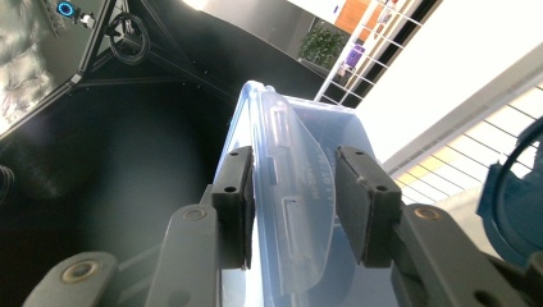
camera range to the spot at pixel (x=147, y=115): 1.55 m
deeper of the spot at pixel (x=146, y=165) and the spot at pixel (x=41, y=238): The spot at pixel (x=146, y=165)
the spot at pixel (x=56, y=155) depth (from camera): 1.31 m
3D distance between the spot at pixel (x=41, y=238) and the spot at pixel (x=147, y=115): 0.74 m
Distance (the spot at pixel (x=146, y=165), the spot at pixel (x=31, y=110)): 0.60 m
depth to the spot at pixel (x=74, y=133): 1.38 m
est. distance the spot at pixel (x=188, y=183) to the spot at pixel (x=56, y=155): 0.62 m
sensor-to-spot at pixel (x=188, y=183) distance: 1.48 m
